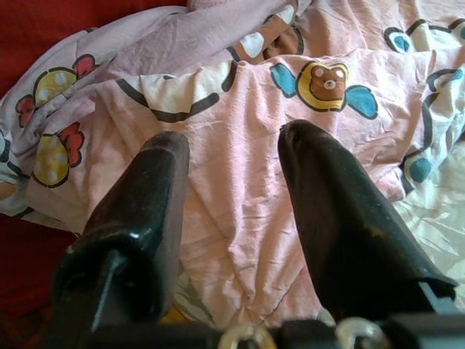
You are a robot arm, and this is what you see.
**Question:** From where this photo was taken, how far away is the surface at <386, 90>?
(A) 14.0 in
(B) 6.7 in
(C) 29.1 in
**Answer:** (A) 14.0 in

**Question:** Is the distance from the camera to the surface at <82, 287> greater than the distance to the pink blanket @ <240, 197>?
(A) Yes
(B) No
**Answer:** (B) No

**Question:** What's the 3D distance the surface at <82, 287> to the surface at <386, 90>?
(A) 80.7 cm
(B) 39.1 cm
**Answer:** (B) 39.1 cm

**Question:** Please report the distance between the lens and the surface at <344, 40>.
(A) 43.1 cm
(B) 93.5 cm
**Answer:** (A) 43.1 cm

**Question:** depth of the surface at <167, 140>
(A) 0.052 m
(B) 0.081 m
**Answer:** (B) 0.081 m

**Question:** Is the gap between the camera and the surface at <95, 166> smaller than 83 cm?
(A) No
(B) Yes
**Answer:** (B) Yes

